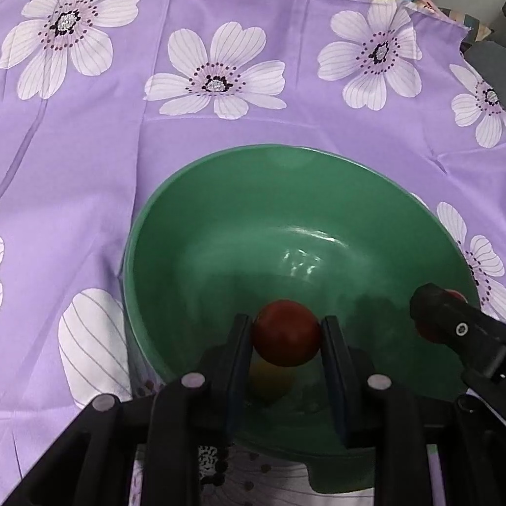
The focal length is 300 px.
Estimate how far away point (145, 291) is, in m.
0.134
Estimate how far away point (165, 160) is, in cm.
28.2
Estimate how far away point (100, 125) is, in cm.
30.5
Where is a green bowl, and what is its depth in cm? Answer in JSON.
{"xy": [254, 226], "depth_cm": 23.9}
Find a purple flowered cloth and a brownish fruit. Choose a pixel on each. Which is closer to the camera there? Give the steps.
Purple flowered cloth: pixel (49, 110), depth ≈ 30.5 cm
Brownish fruit: pixel (284, 332), depth ≈ 11.2 cm
Compare the depths: 11.2 < 30.5
Answer: brownish fruit
